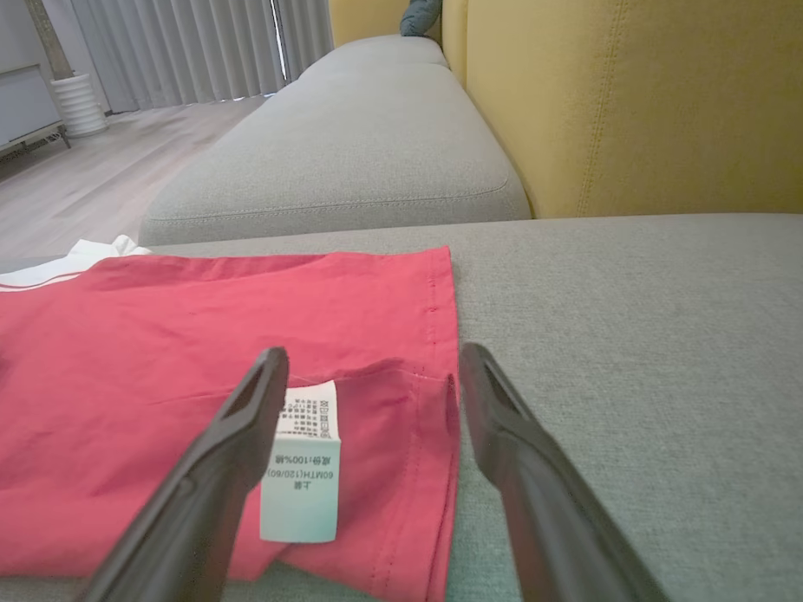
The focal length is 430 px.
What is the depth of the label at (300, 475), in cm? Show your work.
Real span ≈ 5.5 cm
Opposite edges: (298, 543), (303, 387)
Apparent span = √((303 − 298)² + (543 − 387)²) = 156 px
Depth = focal length × real span / apparent span = 430 × 5.5 / 156 = 15.2 cm
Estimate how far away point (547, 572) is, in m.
0.061
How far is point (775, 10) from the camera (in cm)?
34.5
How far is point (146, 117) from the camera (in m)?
3.289
